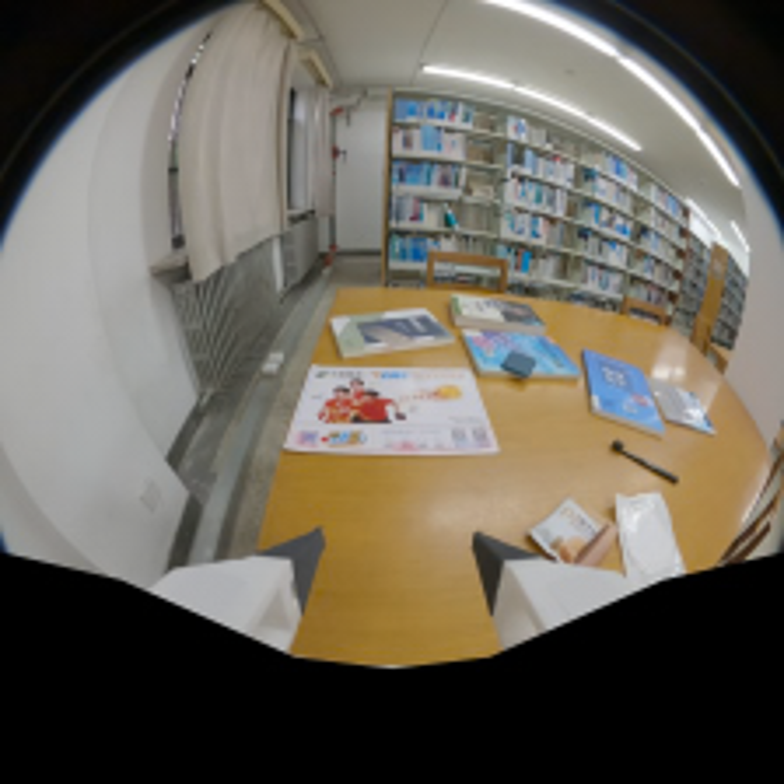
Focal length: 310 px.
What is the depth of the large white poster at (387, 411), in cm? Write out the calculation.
Physical span: about 31.6 cm
Edges: (299, 411), (484, 411)
Span in pixels = 484 - 299 = 185 px
Depth = focal length * physical span / span in pixels = 310 * 31.6 / 185 = 53.0 cm
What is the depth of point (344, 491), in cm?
37.6
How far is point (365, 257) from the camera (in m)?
4.616
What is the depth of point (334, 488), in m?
0.380
